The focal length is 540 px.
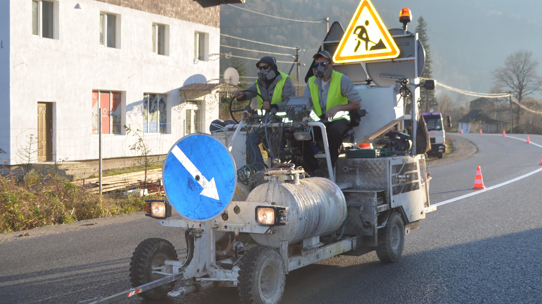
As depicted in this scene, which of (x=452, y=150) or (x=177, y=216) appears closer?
(x=177, y=216)

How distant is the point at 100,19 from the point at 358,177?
58.3 feet

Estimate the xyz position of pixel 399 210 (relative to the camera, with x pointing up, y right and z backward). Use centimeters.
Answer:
(-78, 172, -726)

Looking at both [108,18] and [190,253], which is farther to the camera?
[108,18]

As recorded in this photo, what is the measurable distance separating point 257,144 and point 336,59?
119 inches

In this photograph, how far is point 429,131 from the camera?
1314 inches

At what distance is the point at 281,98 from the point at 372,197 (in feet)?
5.63

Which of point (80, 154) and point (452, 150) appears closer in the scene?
point (80, 154)

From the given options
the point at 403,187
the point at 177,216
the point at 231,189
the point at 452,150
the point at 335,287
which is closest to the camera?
the point at 231,189

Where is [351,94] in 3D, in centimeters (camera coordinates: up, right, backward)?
(72, 101, -682)

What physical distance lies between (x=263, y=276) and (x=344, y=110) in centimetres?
277

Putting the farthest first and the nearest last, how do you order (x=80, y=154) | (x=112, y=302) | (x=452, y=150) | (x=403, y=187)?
(x=452, y=150), (x=80, y=154), (x=403, y=187), (x=112, y=302)

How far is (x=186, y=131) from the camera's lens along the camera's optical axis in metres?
26.3

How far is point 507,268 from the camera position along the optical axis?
6.62 m

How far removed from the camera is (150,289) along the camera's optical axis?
4.46 m

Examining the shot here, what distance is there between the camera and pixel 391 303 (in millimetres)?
5227

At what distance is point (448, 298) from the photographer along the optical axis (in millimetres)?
5419

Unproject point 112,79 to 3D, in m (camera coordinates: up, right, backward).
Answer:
(2.97, -6.47, -21.89)

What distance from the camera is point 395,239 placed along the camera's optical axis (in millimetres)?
7073

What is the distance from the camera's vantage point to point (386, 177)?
6.75 meters

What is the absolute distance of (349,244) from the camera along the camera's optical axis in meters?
6.19

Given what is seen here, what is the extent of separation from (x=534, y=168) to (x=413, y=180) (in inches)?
620

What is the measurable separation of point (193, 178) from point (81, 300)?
5.46 feet
